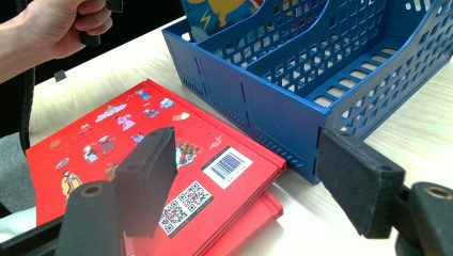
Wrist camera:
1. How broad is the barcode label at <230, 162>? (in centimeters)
~3.2 cm
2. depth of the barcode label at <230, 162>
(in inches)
~7.8 in
